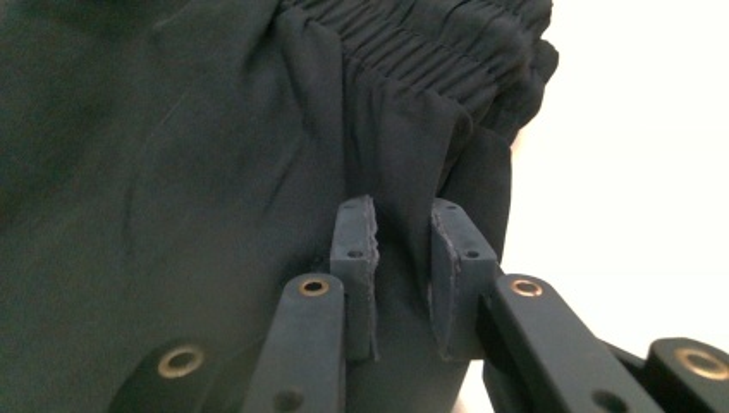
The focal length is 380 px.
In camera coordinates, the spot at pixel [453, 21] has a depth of 11.2 centimetres.
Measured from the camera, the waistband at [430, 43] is 11.4 centimetres away.
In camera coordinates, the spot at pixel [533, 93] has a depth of 12.3 centimetres.
